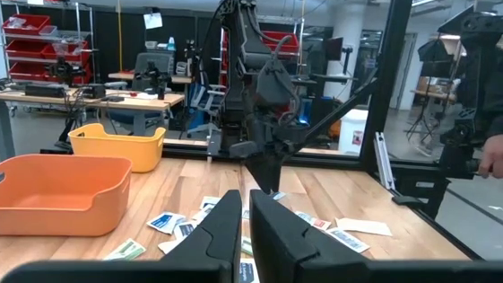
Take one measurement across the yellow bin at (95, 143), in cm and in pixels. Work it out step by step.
Physical size ~ 19.2 cm
Edge pixels: (72, 144), (161, 151)
Size in the image = sqrt((161 - 72)**2 + (151 - 144)**2) = 89 px
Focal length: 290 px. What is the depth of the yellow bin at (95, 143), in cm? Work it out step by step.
Distance = focal length * physical size / size in the image = 290 * 19.2 / 89 = 62.6 cm
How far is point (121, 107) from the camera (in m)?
1.932
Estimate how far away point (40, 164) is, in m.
0.502
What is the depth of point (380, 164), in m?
0.707
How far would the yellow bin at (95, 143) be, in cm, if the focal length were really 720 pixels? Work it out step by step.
Distance = focal length * physical size / size in the image = 720 * 19.2 / 89 = 155.3 cm
